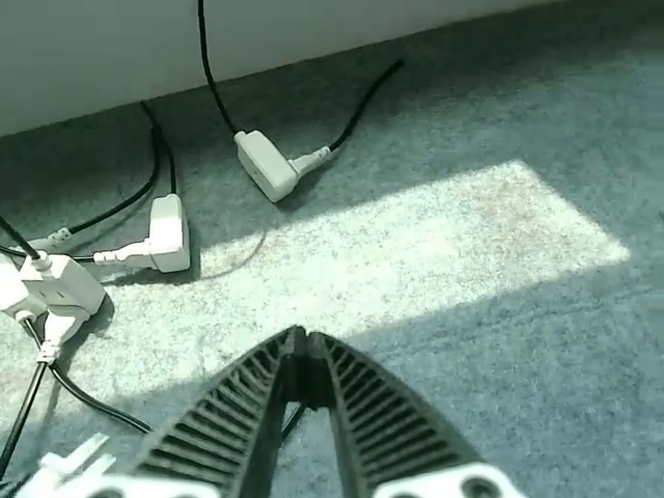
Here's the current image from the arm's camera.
camera range to the wall at (104,52) (centimeters) ... 38
depth reading for point (221,46) (centimeters) ... 41
point (632,392) distance to camera (centimeters) ... 27
more distant: point (339,404) or point (146,225) ... point (146,225)
depth to point (18,151) (centimeters) ... 41
